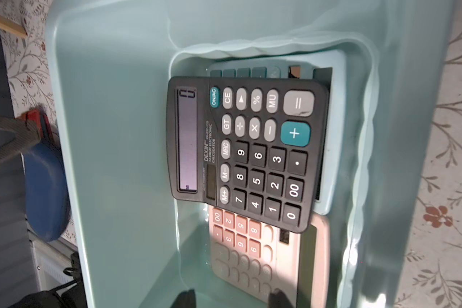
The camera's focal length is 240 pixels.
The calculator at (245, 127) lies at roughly 211mm from the camera.
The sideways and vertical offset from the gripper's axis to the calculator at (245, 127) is 8mm to the right and 22mm up.
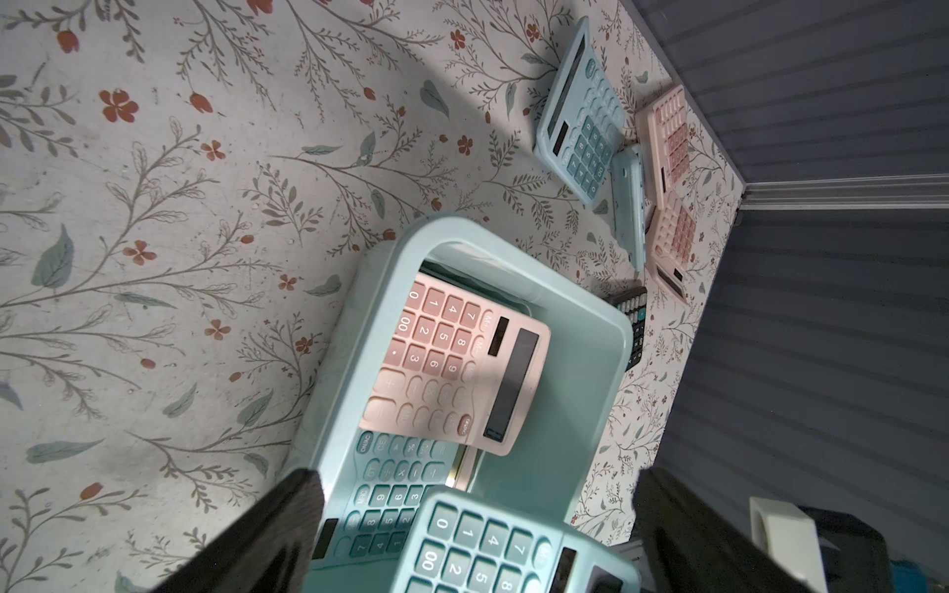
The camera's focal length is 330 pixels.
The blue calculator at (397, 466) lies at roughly 285mm from the camera.
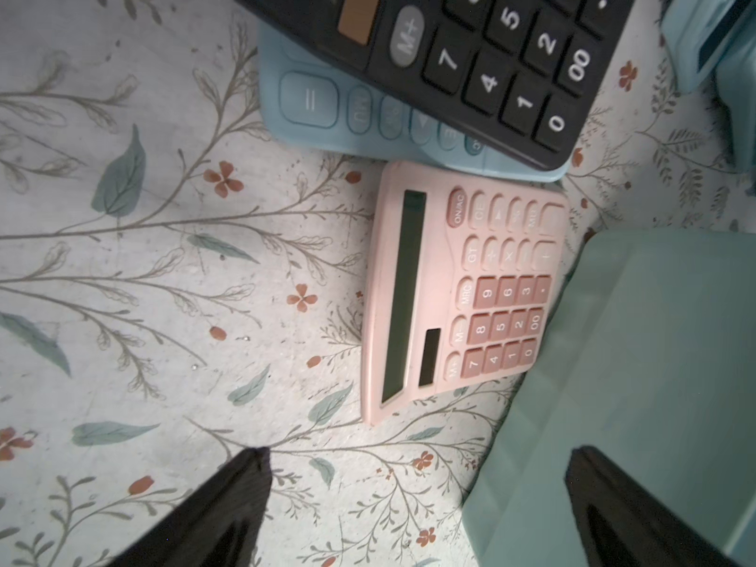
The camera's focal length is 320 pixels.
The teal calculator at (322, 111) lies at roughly 134mm from the camera.
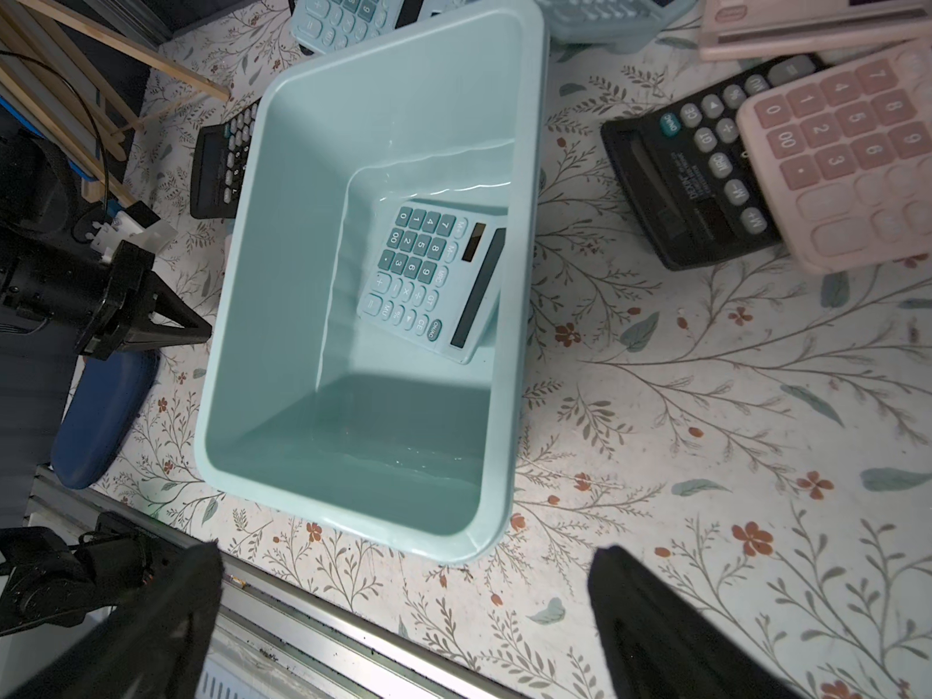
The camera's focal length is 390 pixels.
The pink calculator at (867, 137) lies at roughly 234mm from the camera.
